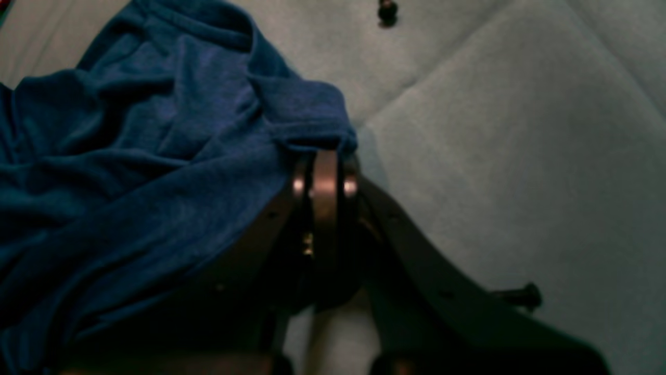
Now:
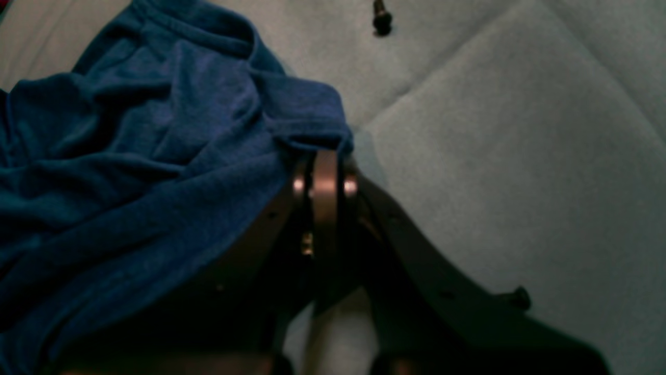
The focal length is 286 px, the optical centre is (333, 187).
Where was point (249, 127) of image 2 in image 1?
[253, 120]
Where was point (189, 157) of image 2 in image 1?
[193, 152]
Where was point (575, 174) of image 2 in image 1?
[586, 167]
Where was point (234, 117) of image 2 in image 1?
[238, 111]
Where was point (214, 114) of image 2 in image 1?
[217, 108]
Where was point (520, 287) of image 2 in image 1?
[530, 283]
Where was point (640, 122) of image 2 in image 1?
[655, 113]
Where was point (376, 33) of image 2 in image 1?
[382, 24]
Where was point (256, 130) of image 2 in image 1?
[260, 124]
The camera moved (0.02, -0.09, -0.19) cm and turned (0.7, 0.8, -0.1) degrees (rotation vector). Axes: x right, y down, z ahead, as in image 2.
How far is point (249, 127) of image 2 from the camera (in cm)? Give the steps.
In image 1: (253, 120)
Lens distortion: small
Without the rotation = (253, 120) rotated by (-0.7, -0.8, 0.1) degrees = (249, 123)
Parallax in y = 123 − 127 = -4 px, too small to triangulate
Depth ≈ 13.2 cm
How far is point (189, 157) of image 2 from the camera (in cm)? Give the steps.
In image 1: (193, 152)
Lens distortion: small
Without the rotation = (193, 152) rotated by (-0.7, -0.8, 0.1) degrees = (188, 155)
Parallax in y = 155 − 157 = -2 px, too small to triangulate
Depth ≈ 13.9 cm
